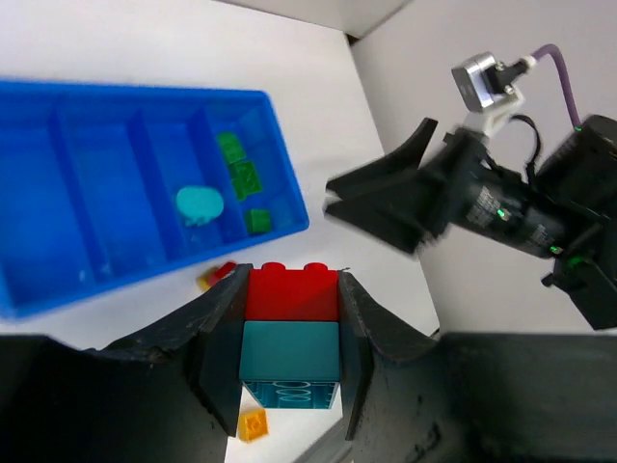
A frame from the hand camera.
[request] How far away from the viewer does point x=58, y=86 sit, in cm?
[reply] I'd say 34.4 cm.
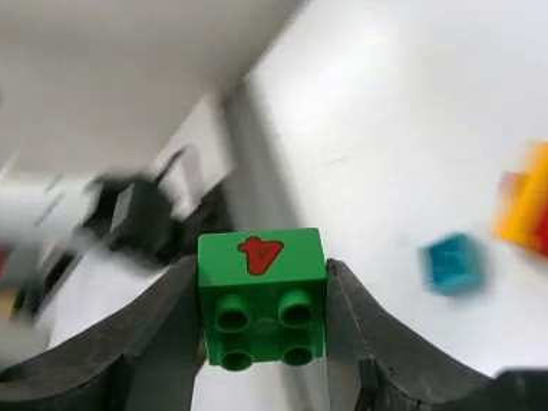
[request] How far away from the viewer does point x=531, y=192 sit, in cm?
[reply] I'd say 31.9 cm.
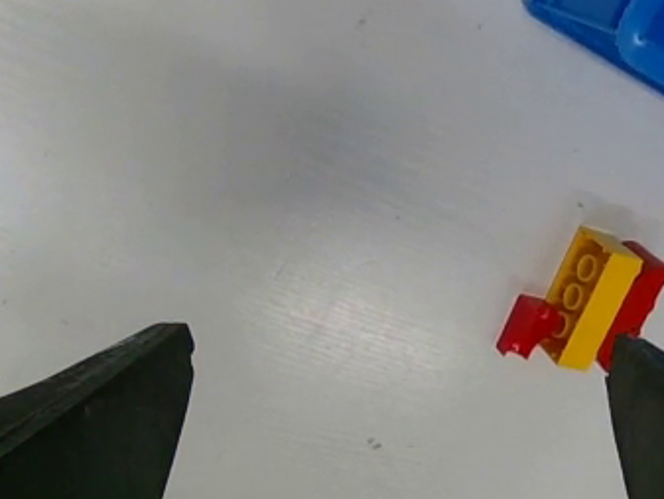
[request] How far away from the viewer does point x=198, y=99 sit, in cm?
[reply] I'd say 30.7 cm.
